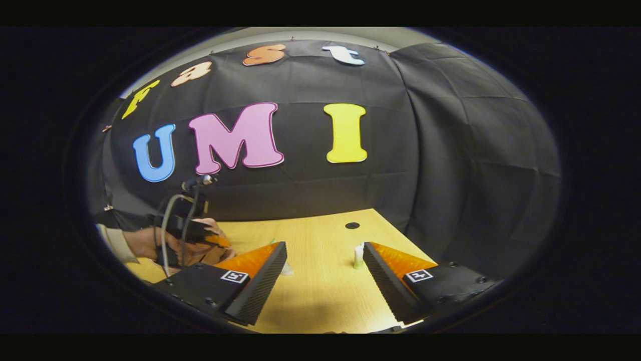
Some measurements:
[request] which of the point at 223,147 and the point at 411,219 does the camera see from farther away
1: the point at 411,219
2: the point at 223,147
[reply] 1
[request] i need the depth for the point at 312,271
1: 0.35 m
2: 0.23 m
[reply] 1
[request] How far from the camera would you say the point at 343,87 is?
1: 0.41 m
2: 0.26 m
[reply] 1
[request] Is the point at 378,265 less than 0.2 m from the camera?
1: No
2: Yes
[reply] 2
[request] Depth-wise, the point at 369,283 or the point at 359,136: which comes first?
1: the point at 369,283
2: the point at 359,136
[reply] 1
